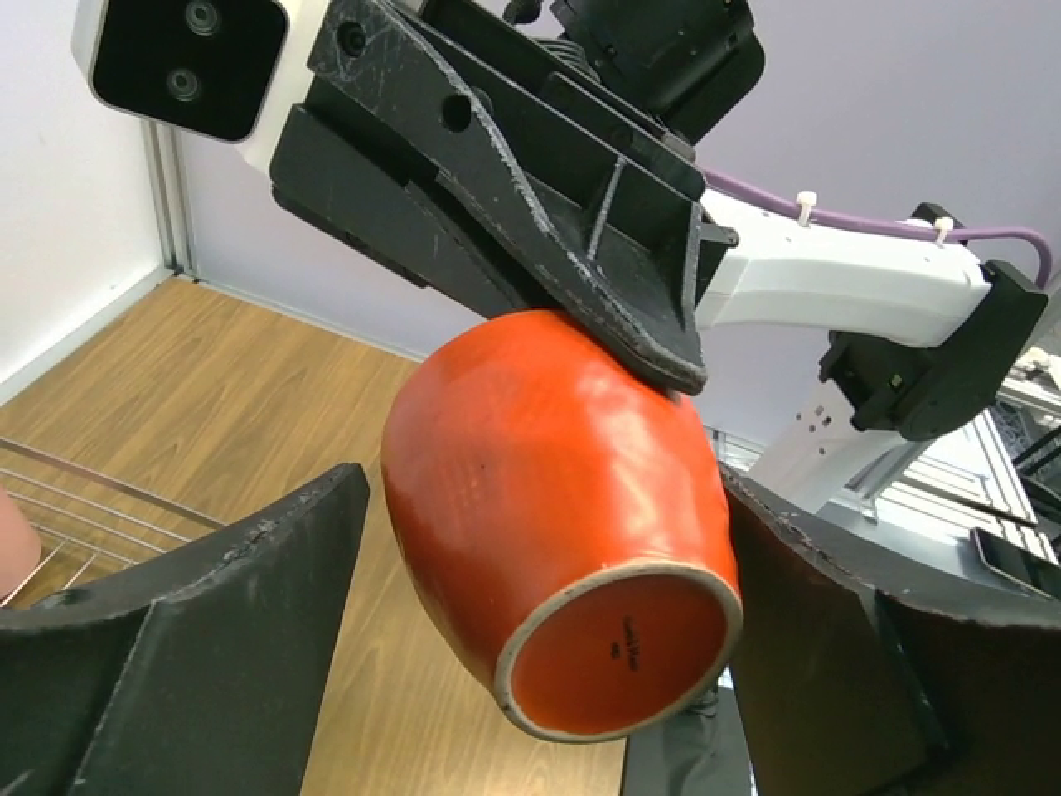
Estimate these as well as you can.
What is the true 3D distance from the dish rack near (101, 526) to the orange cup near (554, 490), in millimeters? The distance is about 670 mm.
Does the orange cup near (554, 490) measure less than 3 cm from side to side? no
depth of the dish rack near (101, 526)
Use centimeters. Its depth is about 60.9 cm.
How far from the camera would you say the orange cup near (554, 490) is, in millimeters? Close to 93 mm.
